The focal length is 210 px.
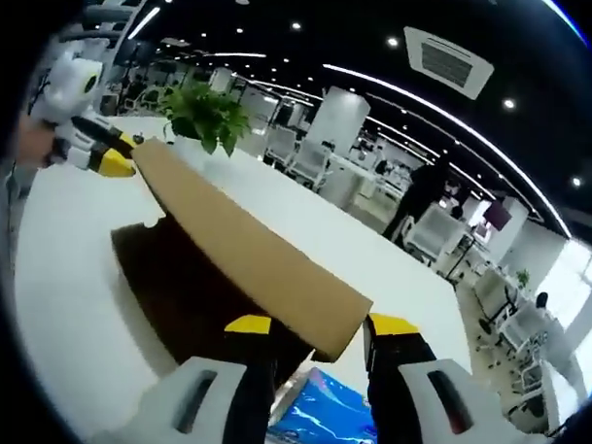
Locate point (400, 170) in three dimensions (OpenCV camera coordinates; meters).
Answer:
(2.856, -1.447, 5.057)

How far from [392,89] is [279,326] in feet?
15.700

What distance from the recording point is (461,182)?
2361 mm

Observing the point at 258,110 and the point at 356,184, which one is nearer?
the point at 356,184

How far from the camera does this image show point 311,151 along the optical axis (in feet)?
9.317

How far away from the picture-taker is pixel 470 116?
84.82 inches

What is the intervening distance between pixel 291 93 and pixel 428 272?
6.159 meters

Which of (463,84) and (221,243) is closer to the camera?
(221,243)

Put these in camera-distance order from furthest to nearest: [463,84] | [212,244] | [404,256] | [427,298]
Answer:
1. [463,84]
2. [404,256]
3. [427,298]
4. [212,244]

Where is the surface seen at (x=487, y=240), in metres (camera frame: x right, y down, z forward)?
(3.024, 0.294, 2.196)

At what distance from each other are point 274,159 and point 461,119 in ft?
11.470

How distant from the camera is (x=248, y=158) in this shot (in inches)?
43.59

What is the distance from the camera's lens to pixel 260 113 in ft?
18.677

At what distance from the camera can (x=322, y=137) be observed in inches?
203.92

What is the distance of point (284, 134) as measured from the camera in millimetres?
3011

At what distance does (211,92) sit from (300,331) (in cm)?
71.6

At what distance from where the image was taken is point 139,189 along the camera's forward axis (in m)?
0.448

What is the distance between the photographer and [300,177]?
2938mm

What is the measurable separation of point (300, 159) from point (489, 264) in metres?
3.477

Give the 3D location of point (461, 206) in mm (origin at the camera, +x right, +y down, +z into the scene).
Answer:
(2588, -255, 2469)

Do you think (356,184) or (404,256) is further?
(356,184)

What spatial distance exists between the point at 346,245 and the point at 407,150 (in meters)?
5.570

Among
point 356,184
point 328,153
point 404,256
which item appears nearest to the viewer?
point 404,256
